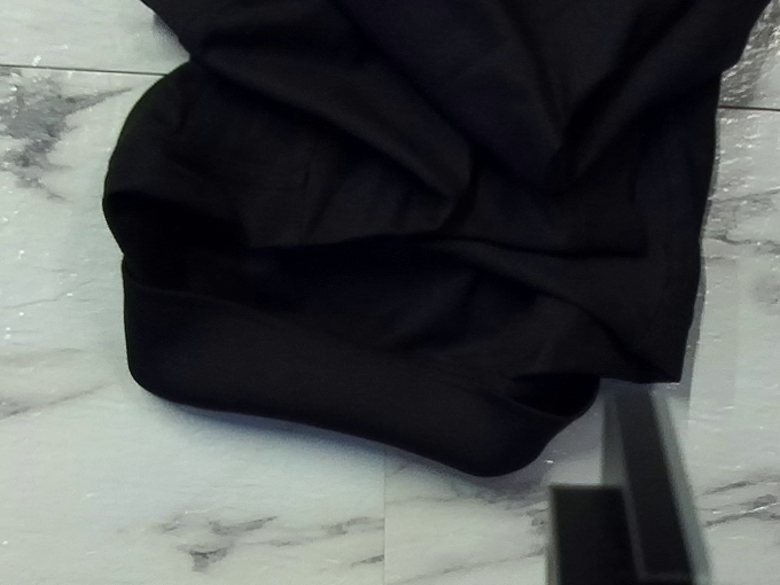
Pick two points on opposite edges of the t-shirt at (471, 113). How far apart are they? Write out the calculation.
Physical size ≈ 23.2 cm
Opposite edges: (181, 66), (715, 153)
Apparent size = √((715 − 181)² + (153 − 66)²) = 541 px
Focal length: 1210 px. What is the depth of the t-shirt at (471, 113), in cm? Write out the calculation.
Distance from the camera = focal length × physical size / apparent size = 1210 × 23.2 / 541 = 51.9 cm
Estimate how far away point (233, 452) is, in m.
0.521
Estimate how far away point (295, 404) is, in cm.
50.4
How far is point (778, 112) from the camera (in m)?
0.560
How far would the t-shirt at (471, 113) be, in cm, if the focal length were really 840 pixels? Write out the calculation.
Distance from the camera = focal length × physical size / apparent size = 840 × 23.2 / 541 = 36.0 cm
